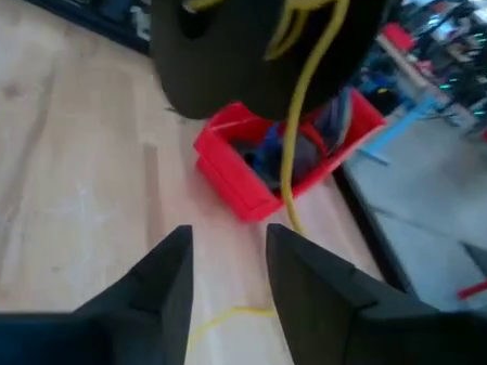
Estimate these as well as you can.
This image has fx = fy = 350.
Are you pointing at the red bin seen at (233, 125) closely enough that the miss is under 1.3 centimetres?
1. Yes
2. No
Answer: 2.
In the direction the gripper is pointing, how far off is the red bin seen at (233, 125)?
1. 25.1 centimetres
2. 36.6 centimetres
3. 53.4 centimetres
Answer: 1.
